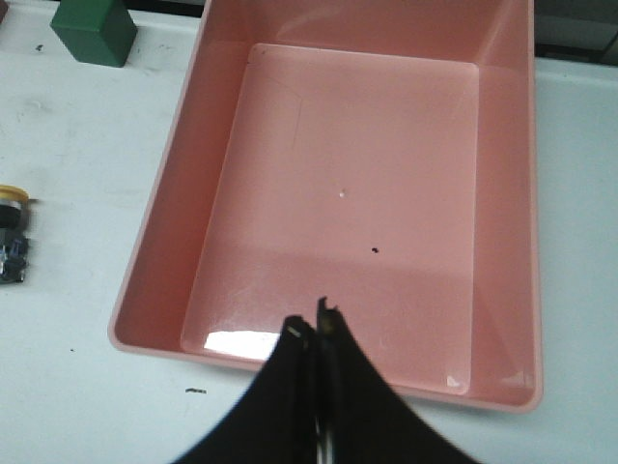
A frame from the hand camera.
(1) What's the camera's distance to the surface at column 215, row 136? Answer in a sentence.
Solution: The distance between the camera and the surface at column 215, row 136 comes out to 0.390 meters.
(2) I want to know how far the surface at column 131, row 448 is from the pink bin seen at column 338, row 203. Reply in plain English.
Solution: Straight-line distance, the surface at column 131, row 448 to the pink bin seen at column 338, row 203: 0.239 meters.
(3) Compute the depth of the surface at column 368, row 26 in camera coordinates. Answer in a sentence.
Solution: In camera coordinates, the surface at column 368, row 26 has a depth of 0.419 meters.
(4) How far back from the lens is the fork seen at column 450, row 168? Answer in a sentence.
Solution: There isn't a fork in this view.
